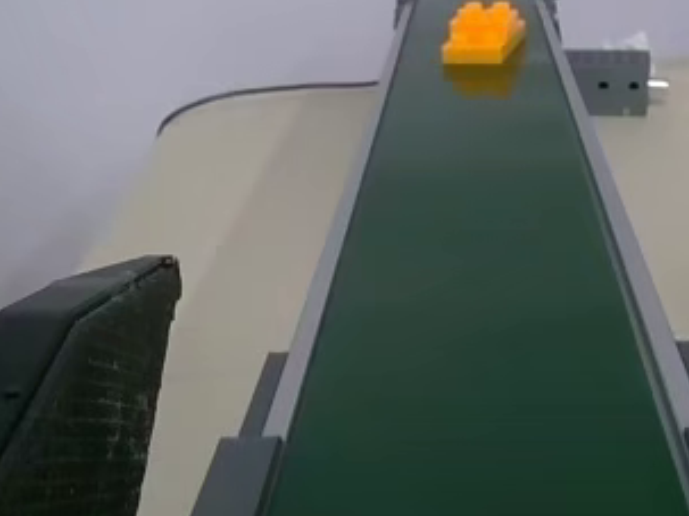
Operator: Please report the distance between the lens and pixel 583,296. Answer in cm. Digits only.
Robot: 21.5
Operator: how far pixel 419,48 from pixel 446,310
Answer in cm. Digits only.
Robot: 28.3
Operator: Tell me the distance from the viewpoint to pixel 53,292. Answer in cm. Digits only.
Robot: 8.8
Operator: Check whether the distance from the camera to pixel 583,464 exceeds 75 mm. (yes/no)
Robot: yes
